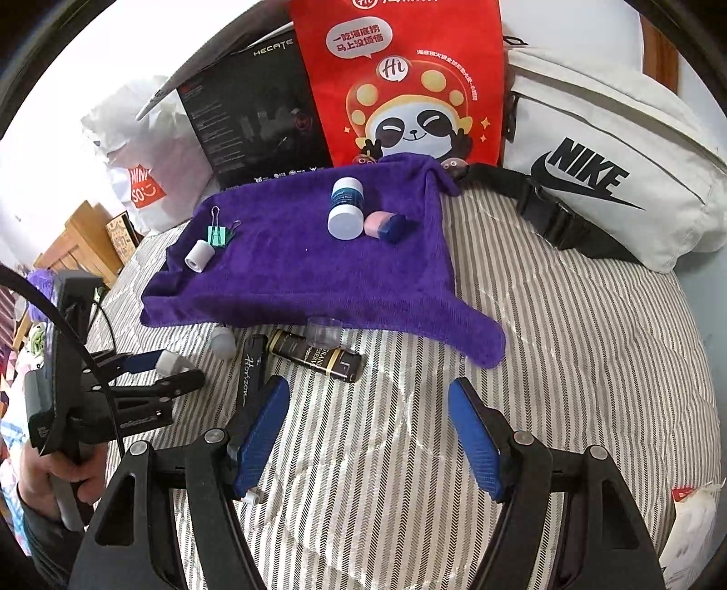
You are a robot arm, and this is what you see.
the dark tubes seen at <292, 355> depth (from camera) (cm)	21
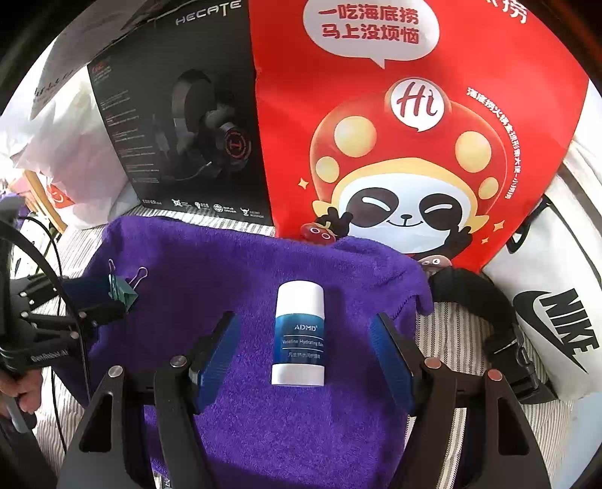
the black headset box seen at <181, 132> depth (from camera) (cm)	17
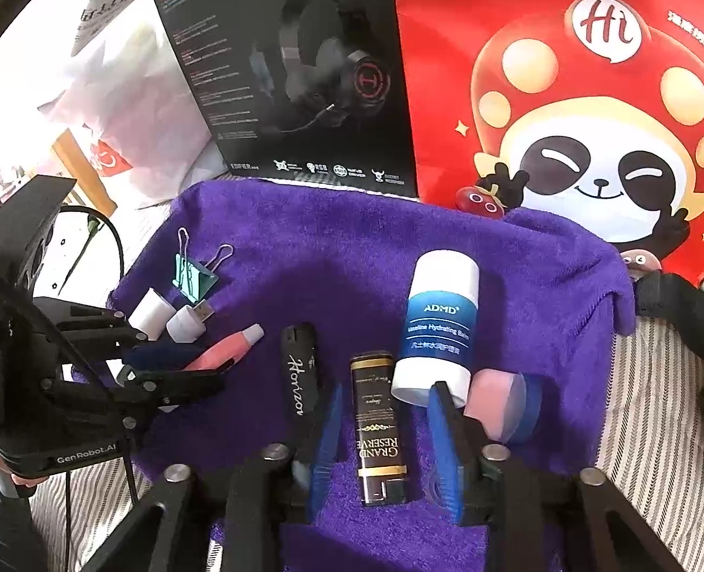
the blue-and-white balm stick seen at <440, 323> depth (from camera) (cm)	14
